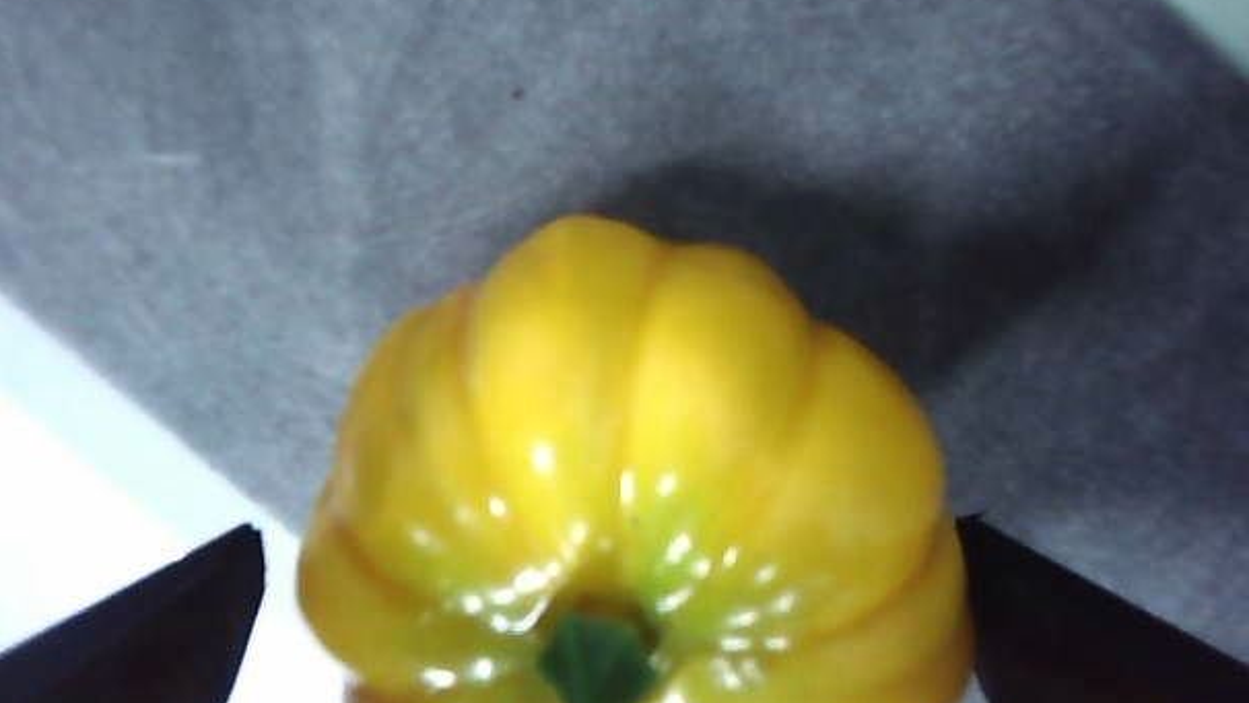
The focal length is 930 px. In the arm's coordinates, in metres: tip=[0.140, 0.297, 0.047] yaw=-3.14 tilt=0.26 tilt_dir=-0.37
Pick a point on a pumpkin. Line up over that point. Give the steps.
Pumpkin: at (642, 520)
Where the gripper would land: (613, 552)
Error right in the image ~ 0.008 m
Error up in the image ~ 0.019 m
Image right, in the arm's axes = (cos(yaw), sin(yaw)) = (cos(-3.14), sin(-3.14)) = (-1.000, -0.002)
Image up, in the arm's axes = (-sin(yaw), cos(yaw)) = (0.002, -1.000)
Move = error right * image right + error up * image up = 0.008 * (-1.000, -0.002) + 0.019 * (0.002, -1.000) = (-0.008, -0.019) m
Goal = tip + move = (0.140, 0.297) + (-0.008, -0.019) = (0.132, 0.278) m
Length of the move = sqrt((-0.008)**2 + (-0.019)**2) = 0.021 m
Lined up before the move (within 0.02 m)? 0.021 >= 0.02, so no
